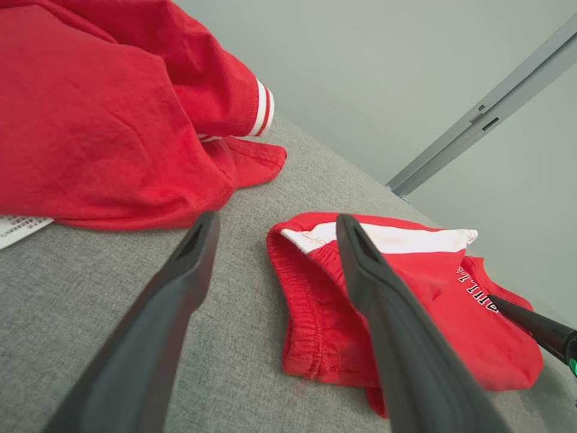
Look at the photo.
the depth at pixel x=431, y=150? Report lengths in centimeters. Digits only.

64.1

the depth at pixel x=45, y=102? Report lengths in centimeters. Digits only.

11.4

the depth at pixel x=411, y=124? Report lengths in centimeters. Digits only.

60.8

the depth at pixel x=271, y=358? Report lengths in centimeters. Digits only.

15.7

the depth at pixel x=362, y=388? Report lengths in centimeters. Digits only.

17.7

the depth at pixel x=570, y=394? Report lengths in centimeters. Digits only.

32.4

